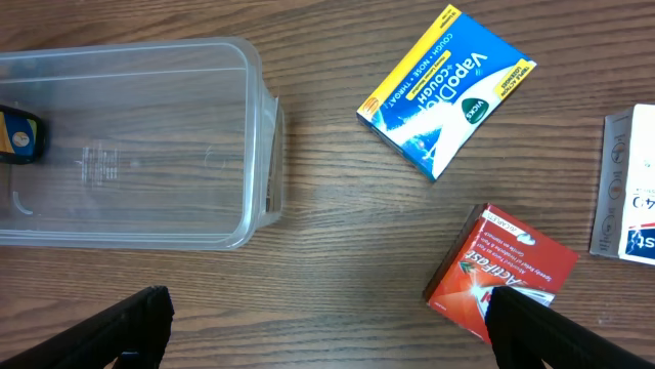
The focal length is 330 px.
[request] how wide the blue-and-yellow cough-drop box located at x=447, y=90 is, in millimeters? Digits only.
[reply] 76
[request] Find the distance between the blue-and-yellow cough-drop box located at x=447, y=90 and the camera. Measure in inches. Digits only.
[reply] 9.8
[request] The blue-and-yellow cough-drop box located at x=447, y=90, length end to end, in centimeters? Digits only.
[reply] 11.2
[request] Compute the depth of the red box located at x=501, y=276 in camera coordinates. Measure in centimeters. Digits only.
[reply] 23.1
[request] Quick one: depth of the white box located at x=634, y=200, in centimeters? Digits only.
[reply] 21.8
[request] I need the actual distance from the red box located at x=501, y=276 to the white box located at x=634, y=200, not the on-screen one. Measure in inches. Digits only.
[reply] 3.8
